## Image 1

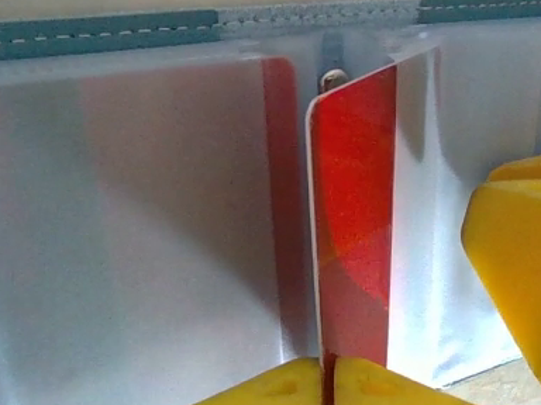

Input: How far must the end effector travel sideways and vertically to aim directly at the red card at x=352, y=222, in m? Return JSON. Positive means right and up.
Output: {"right_m": 0.005, "up_m": 0.018}
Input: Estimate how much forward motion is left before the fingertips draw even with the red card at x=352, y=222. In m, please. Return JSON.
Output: {"answer_m": 0.024}
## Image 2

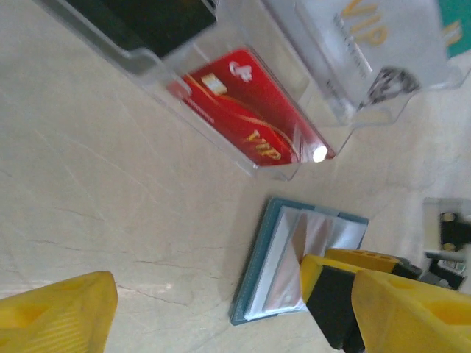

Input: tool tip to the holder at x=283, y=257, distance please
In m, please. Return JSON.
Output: {"answer_m": 0.148}
